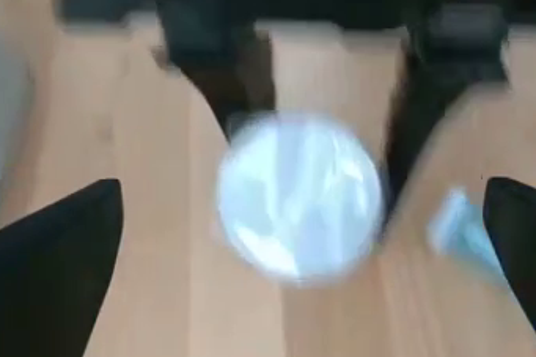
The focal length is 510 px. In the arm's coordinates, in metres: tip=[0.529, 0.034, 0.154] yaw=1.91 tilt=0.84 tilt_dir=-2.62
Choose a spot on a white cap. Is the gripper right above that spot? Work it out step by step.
White cap: pixel (299, 183)
Spot straight below the gripper: (321, 236)
Gap right in the image ~ -0.004 m
Gap up in the image ~ 0.014 m
Image right, in the arm's axes = (cos(yaw), sin(yaw)) = (cos(1.91), sin(1.91)) = (-0.333, 0.943)
Image up, in the arm's axes = (-sin(yaw), cos(yaw)) = (-0.943, -0.333)
Move = gap right * image right + gap up * image up = -0.004 * (-0.333, 0.943) + 0.014 * (-0.943, -0.333) = (-0.012, -0.008) m
Target = tip + move = (0.529, 0.034) + (-0.012, -0.008) = (0.517, 0.026) m
Length of the move = sqrt((-0.012)**2 + (-0.008)**2) = 0.014 m
Lined up (within 0.02 m)? 0.014 < 0.02, so yes
